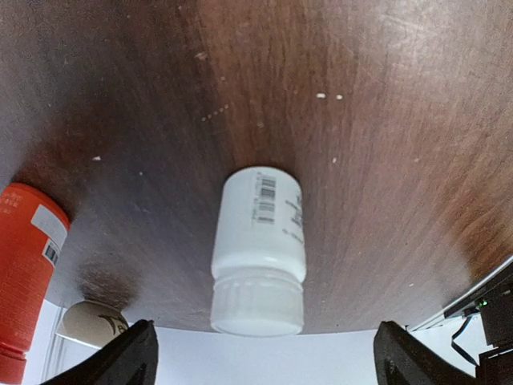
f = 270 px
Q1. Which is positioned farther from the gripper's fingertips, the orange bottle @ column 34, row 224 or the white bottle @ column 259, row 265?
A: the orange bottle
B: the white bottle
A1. A

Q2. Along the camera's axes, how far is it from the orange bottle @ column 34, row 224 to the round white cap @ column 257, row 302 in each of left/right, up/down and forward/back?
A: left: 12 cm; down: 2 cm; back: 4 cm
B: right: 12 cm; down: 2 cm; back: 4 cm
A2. B

